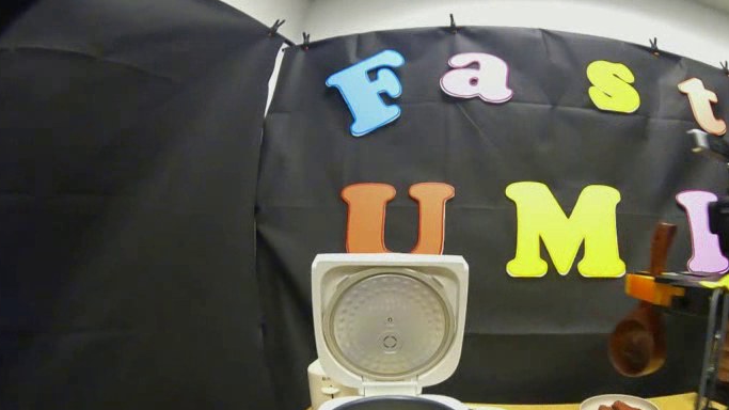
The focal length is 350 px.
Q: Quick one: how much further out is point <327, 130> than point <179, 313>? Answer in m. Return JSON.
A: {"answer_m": 0.362}
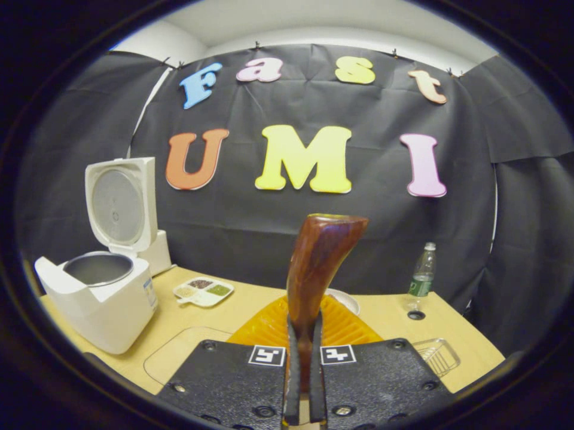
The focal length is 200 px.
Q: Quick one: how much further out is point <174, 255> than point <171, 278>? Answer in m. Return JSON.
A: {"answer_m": 0.170}
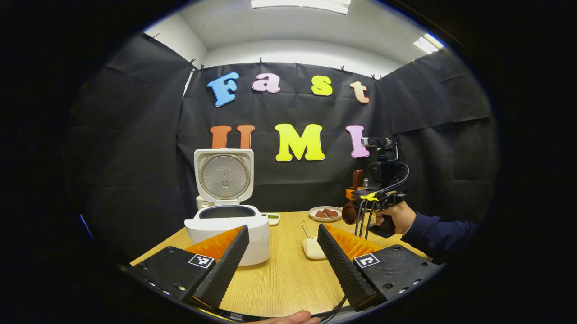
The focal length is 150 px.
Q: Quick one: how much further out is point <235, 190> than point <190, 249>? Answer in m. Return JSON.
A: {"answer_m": 0.472}
